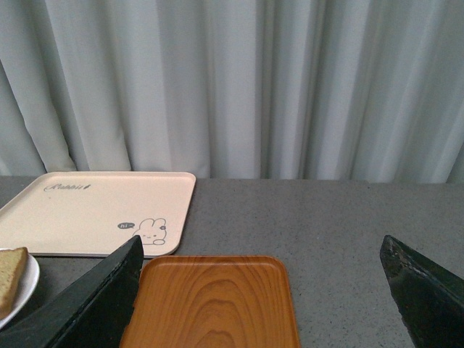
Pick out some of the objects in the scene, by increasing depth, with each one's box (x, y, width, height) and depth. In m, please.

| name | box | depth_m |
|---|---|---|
| white plate | [0, 254, 40, 75] | 0.384 |
| brown wooden cutting board | [120, 256, 180, 92] | 0.397 |
| bread slice | [0, 247, 28, 73] | 0.401 |

